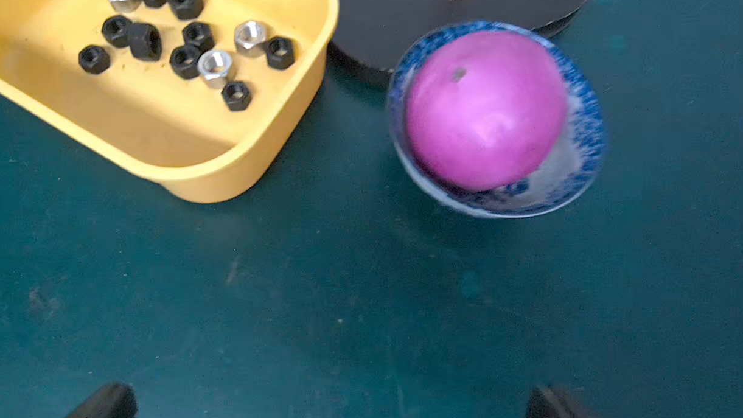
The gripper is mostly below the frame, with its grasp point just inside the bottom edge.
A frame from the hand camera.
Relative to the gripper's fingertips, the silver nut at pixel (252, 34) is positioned five centimetres to the left, four centimetres up and twenty-six centimetres forward.
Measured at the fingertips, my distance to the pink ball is sixteen centimetres.
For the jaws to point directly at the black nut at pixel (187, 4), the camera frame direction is up.
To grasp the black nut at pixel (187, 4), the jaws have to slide left.
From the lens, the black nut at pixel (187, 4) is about thirty-two centimetres away.
